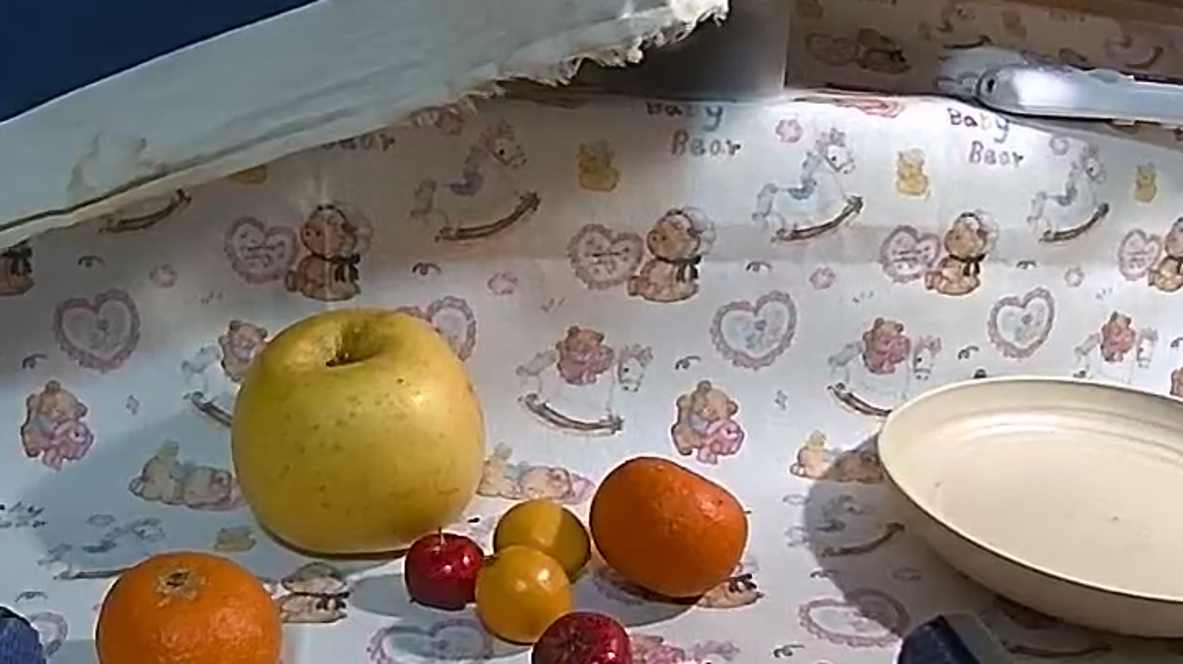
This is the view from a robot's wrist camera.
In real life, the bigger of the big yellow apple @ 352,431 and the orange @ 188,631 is the big yellow apple.
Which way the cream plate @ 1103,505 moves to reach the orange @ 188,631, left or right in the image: left.
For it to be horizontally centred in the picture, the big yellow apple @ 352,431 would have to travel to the right.
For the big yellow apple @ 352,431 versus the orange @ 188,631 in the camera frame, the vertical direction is up.
